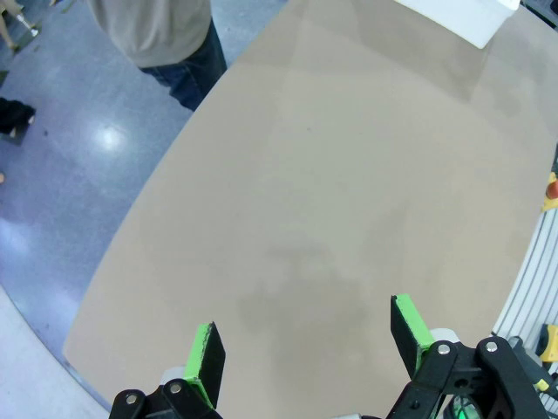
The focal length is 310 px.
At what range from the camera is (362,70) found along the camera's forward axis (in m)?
0.484

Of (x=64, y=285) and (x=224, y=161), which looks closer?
(x=224, y=161)

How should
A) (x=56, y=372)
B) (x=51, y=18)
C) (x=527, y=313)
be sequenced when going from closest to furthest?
(x=527, y=313) < (x=56, y=372) < (x=51, y=18)

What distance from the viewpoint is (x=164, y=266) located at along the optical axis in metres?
0.460

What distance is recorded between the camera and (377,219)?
449 mm

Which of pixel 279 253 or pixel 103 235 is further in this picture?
pixel 103 235

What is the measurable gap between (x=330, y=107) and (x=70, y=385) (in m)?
1.780

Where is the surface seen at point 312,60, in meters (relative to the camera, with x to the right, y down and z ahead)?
(0.046, -0.285, 0.490)

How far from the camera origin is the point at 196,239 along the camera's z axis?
46.2cm

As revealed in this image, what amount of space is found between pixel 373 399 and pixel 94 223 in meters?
1.490

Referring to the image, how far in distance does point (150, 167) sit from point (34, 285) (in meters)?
0.997

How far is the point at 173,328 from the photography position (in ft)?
1.463

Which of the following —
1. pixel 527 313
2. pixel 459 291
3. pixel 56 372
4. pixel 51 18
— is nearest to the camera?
pixel 459 291

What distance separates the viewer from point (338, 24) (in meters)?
0.500

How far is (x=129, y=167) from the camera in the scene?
141.3 cm

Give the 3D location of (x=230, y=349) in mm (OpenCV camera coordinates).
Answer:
(-81, 181, 436)

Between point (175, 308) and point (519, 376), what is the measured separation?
0.459m

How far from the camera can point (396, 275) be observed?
17.13 inches

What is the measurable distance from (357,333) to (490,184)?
1.060ft

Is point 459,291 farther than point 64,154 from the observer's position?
No

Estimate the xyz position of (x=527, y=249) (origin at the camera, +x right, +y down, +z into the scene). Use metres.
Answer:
(0.406, 0.038, 0.421)

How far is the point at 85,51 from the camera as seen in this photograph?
1.570 m

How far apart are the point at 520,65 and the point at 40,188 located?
7.141ft
